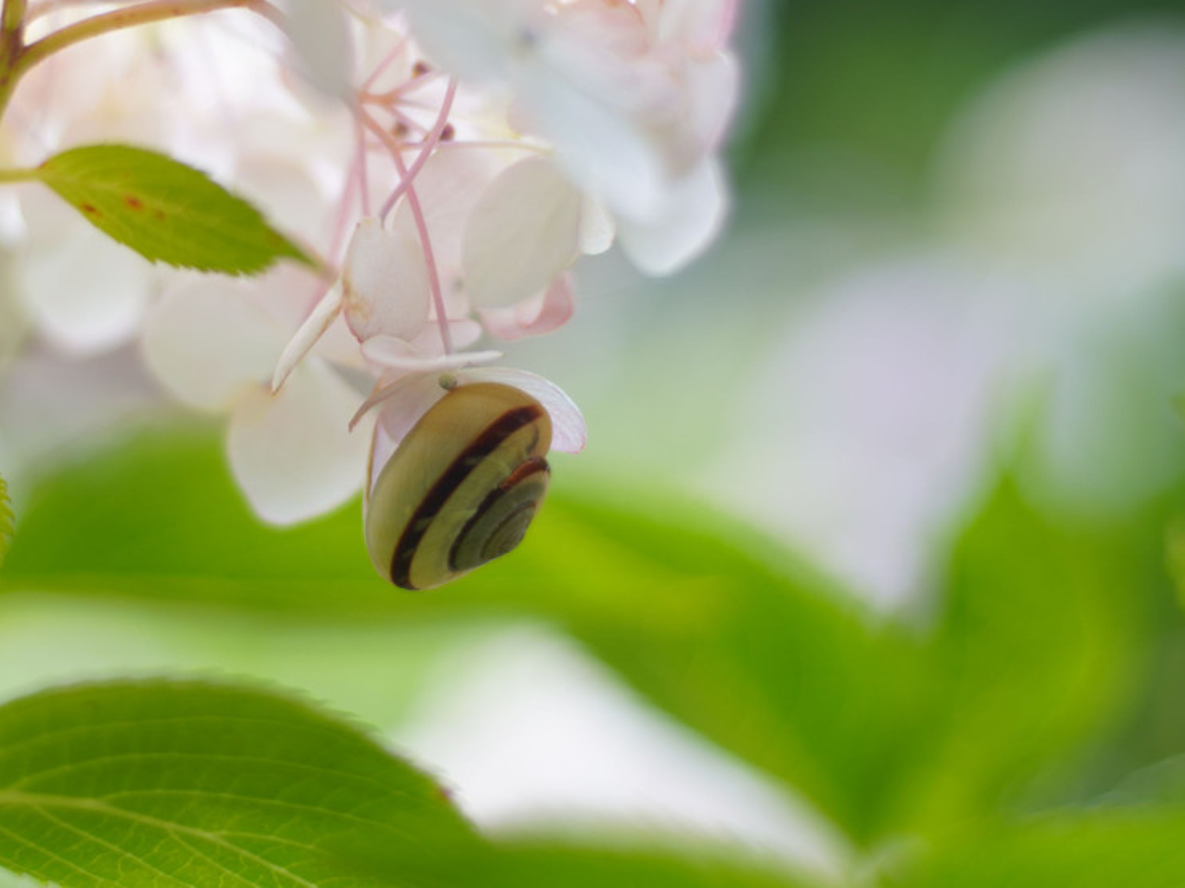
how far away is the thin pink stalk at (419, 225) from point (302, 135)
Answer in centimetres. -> 4 cm
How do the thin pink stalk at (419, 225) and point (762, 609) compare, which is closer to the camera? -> The thin pink stalk at (419, 225)
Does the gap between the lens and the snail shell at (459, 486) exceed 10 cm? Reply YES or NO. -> YES
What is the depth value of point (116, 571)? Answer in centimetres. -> 24 cm
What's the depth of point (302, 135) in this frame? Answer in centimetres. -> 23 cm
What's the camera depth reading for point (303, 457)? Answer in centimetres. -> 21 cm
